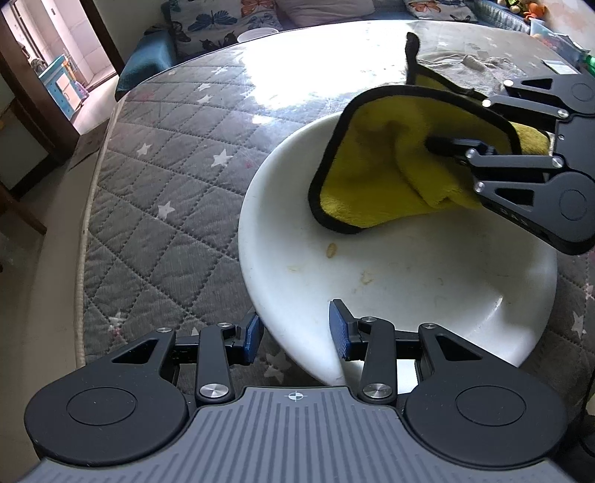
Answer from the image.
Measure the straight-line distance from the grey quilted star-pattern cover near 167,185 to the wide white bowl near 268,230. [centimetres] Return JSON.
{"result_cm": 15.7}

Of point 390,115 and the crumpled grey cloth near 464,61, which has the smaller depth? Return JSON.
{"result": "point 390,115"}

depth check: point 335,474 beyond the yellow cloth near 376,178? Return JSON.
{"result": false}

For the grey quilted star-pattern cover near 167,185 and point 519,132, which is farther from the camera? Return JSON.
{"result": "grey quilted star-pattern cover near 167,185"}

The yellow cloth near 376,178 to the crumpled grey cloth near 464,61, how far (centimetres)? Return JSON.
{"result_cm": 36.1}

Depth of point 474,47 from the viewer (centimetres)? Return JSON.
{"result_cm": 36.3}

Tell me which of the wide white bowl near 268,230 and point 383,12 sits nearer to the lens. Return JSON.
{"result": "wide white bowl near 268,230"}

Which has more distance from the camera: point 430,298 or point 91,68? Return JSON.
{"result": "point 91,68"}

